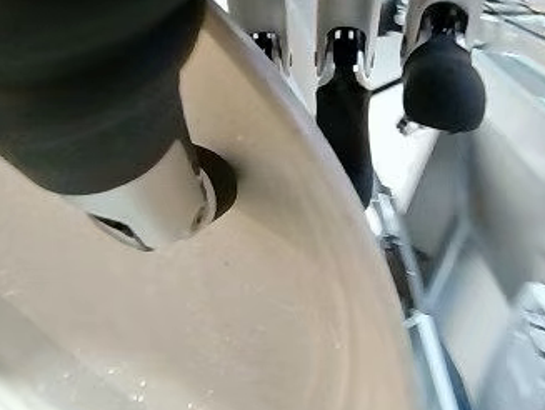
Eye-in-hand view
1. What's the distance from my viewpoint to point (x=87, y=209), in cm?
It's 8.1 cm away.
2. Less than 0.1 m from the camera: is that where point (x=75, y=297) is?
Nope
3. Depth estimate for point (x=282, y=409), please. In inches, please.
About 6.1 in.
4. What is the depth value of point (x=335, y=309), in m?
I'd say 0.120 m.
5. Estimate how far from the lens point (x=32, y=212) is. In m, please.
It's 0.157 m away.
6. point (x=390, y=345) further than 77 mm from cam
Yep
